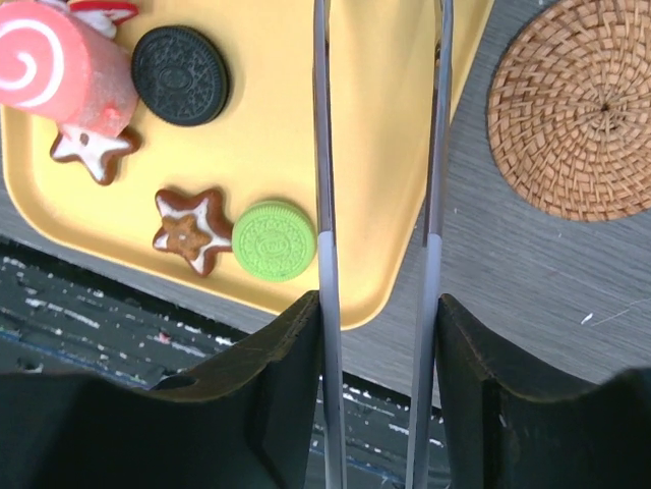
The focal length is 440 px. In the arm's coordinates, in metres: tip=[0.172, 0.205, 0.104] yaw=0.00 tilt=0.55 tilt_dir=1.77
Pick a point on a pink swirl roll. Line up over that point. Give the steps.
Pink swirl roll: at (42, 65)
Going straight down, the gripper lands at: (400, 227)
Error right in the picture ≈ -0.149 m
Error up in the picture ≈ 0.079 m
Picture right, in the arm's axes = (cos(yaw), sin(yaw)) = (cos(0.00), sin(0.00)) = (1.000, 0.000)
Picture up, in the arm's axes = (-sin(yaw), cos(yaw)) = (0.000, 1.000)
Move = error right × picture right + error up × picture up = -0.149 × (1.000, 0.000) + 0.079 × (0.000, 1.000) = (-0.149, 0.079) m
Target = tip + move = (0.172, 0.205) + (-0.149, 0.079) = (0.023, 0.284) m
Length of the move = √((-0.149)² + 0.079²) = 0.169 m
Lined up to begin with (within 0.02 m)? 0.169 ≥ 0.02, so no
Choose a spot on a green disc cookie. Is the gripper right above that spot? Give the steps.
Green disc cookie: at (273, 231)
Going straight down, the gripper lands at: (400, 227)
Error right in the picture ≈ -0.067 m
Error up in the picture ≈ -0.002 m
Picture right, in the arm's axes = (cos(yaw), sin(yaw)) = (cos(0.00), sin(0.00)) = (1.000, 0.000)
Picture up, in the arm's axes = (-sin(yaw), cos(yaw)) = (0.000, 1.000)
Move = error right × picture right + error up × picture up = -0.067 × (1.000, 0.000) + (-0.002) × (0.000, 1.000) = (-0.067, -0.002) m
Target = tip + move = (0.172, 0.205) + (-0.067, -0.002) = (0.105, 0.203) m
Length of the move = √((-0.067)² + (-0.002)²) = 0.067 m
Lined up (within 0.02 m)? 0.067 ≥ 0.02, so no
